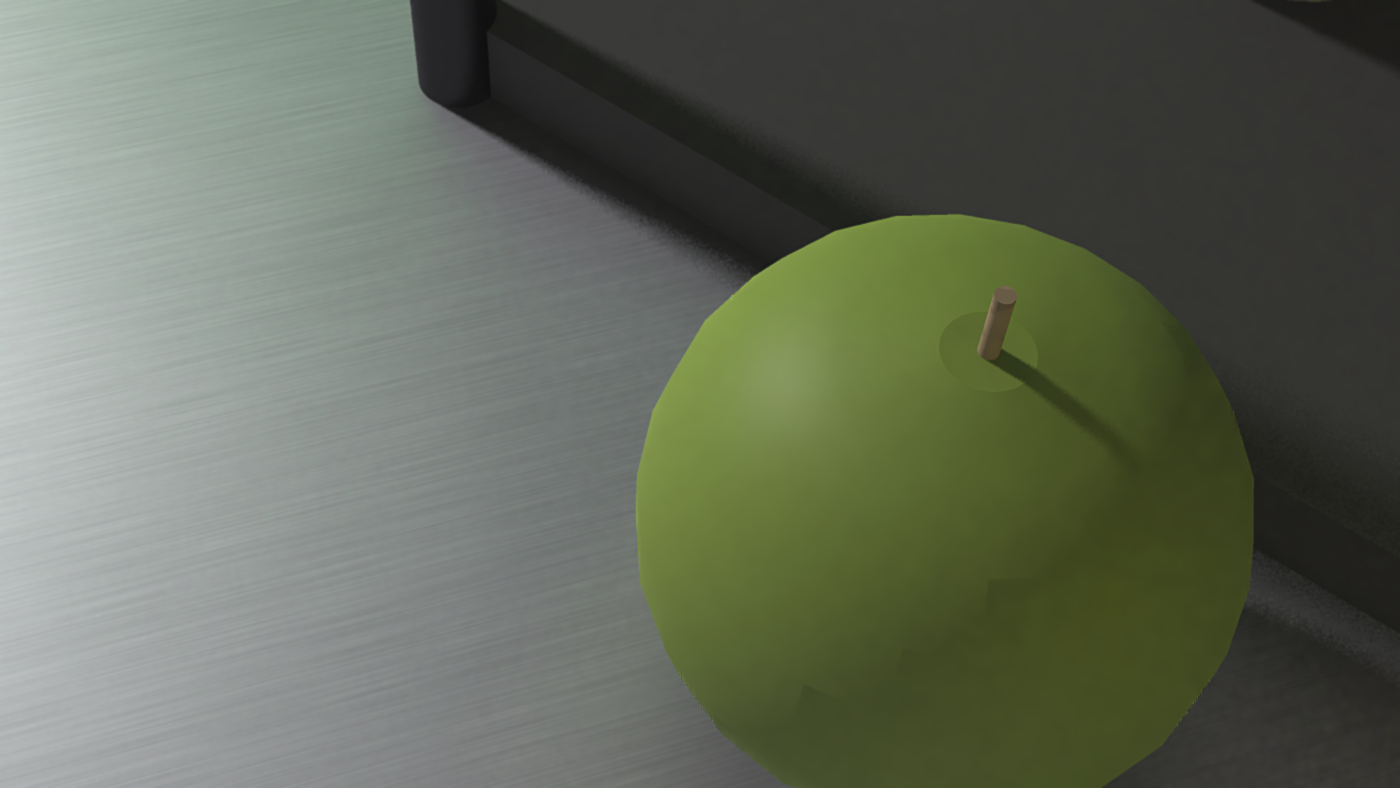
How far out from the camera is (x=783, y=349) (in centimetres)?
20.9

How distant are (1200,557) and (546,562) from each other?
0.331 feet

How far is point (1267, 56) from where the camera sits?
31.3 cm

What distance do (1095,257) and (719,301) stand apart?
8.3 centimetres

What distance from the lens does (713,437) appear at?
8.25 inches

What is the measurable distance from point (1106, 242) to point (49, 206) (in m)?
0.17

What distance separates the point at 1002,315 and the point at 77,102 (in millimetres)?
188

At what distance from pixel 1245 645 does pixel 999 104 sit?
98mm

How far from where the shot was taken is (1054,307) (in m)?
0.21

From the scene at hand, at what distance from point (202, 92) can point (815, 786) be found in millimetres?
173

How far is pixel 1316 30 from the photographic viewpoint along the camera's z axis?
0.32 metres

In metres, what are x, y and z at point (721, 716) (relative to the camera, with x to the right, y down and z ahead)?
(0.003, 0.039, 0.219)

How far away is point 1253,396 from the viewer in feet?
0.89

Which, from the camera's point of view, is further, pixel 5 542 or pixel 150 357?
pixel 150 357

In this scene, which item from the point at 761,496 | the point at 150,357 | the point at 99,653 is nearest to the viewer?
the point at 761,496

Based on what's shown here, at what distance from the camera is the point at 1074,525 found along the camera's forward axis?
0.644 feet

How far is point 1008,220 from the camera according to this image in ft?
0.95

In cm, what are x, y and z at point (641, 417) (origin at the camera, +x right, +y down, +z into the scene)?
(-0.9, 0.4, 28.2)

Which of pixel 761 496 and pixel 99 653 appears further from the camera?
pixel 99 653

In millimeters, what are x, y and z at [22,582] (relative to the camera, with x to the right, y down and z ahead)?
(-97, 27, 260)

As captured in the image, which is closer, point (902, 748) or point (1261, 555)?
point (902, 748)

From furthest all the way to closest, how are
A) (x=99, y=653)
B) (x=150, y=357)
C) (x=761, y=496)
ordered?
(x=150, y=357) → (x=99, y=653) → (x=761, y=496)

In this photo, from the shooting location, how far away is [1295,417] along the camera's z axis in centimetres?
26.9
